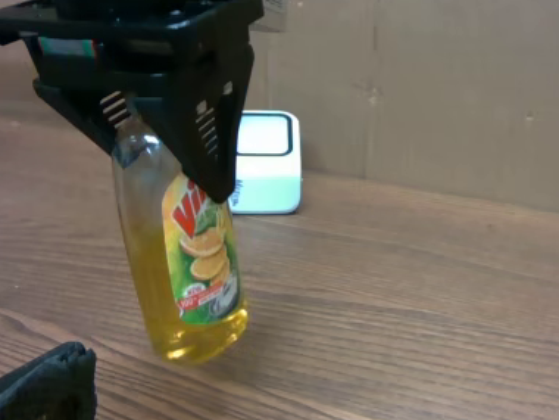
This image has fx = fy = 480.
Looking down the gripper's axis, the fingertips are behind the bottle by 5.4 in.
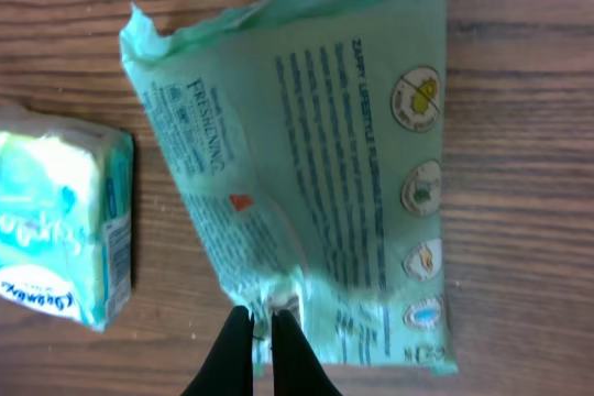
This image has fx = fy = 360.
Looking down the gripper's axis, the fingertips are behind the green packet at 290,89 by 1.1 in.
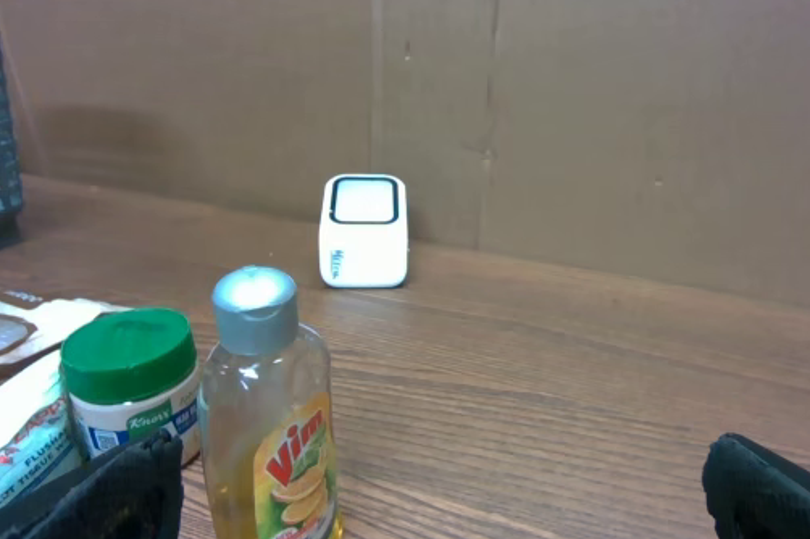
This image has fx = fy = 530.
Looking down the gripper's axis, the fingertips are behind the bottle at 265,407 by 3.8 in.
